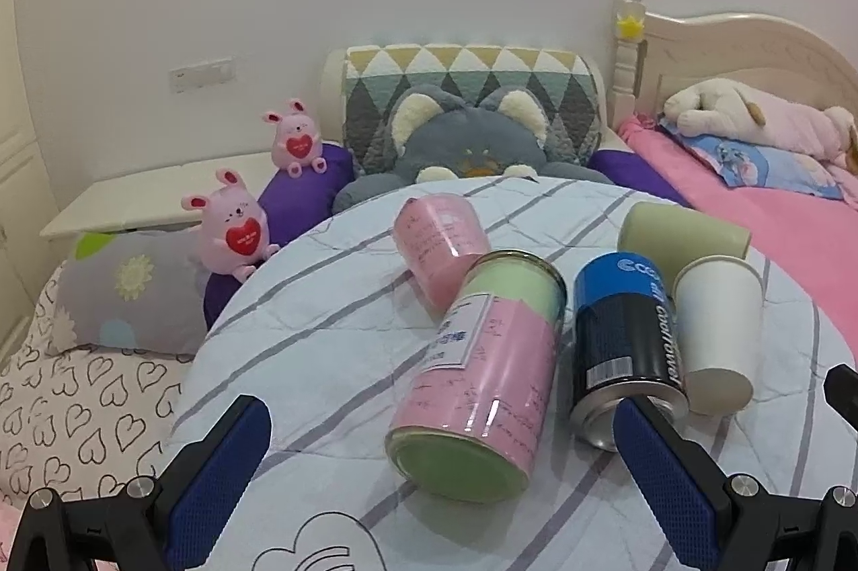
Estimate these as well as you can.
The pink can located at column 465, row 432: how wide? Report lengths in centimetres. Return JSON.
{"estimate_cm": 6.1}
How far is the small pink cup located at column 439, row 235 away from the pink can located at column 465, row 432? Report lengths in centimetres. Return JSON.
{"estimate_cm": 15.5}
Find which of the white label located at column 454, row 341 and the white paper cup located at column 719, row 289 lies farther from the camera. Return JSON.
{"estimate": "white paper cup"}
Does the small pink cup located at column 439, row 235 or the pink can located at column 465, row 432 sit farther from the camera? Return JSON.
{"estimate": "small pink cup"}
